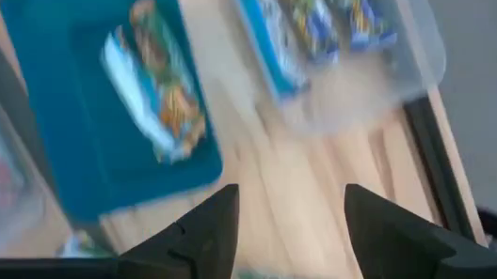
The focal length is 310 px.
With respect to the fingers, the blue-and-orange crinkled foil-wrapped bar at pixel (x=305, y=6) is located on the right.
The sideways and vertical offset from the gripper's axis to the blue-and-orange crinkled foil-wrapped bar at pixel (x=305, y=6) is 0.028 m right and 0.076 m up.
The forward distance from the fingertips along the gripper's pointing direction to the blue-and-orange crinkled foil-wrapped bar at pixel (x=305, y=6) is 0.217 m.
